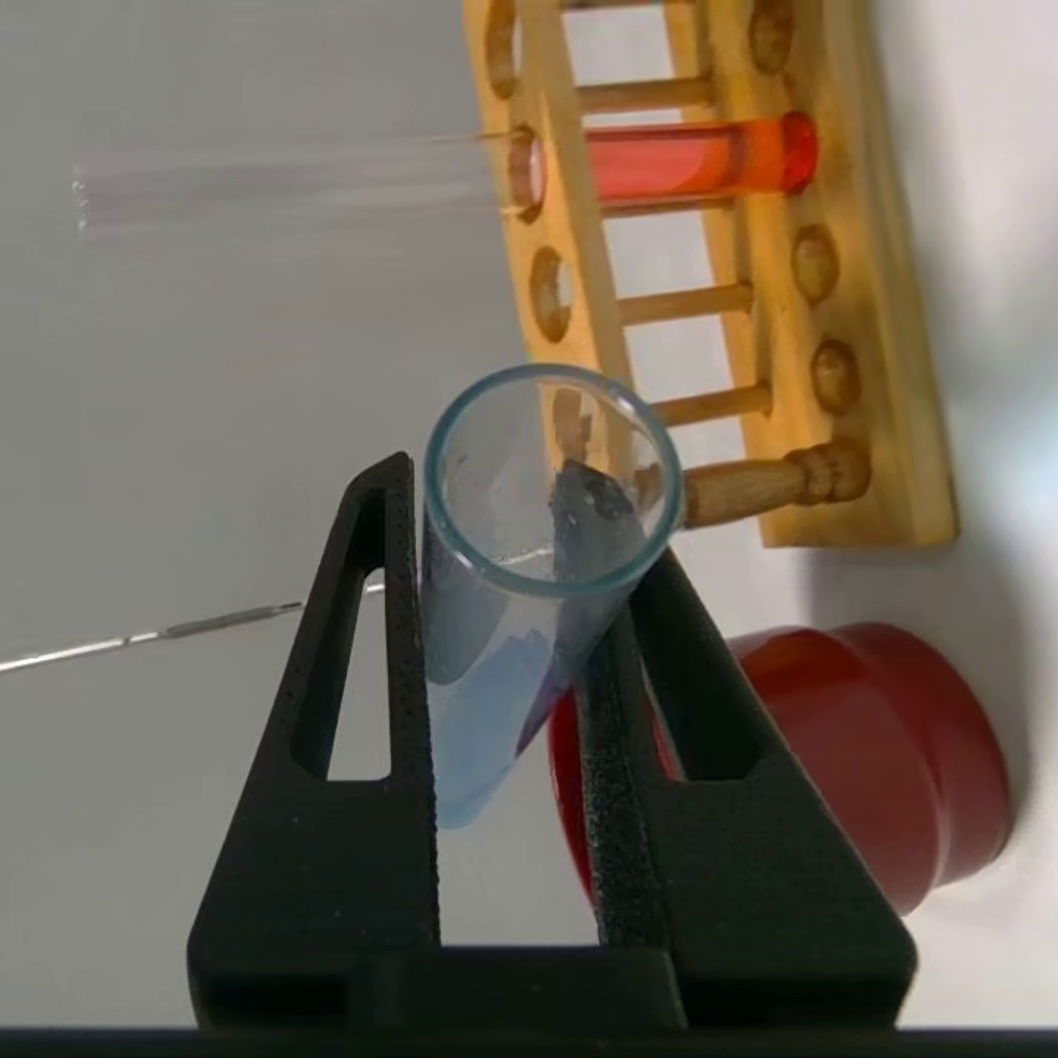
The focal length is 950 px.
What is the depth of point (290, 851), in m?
0.077
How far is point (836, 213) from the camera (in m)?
0.233
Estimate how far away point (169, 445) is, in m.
0.409
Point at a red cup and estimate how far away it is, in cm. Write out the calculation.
Pixel: (875, 710)
Edges: (825, 633), (977, 870)
Size in the image = sqrt((977 - 825)^2 + (870 - 633)^2) = 282 px
Real size: about 6.7 cm
Depth = focal length * real size / size in the image = 950 * 6.7 / 282 = 22.6 cm
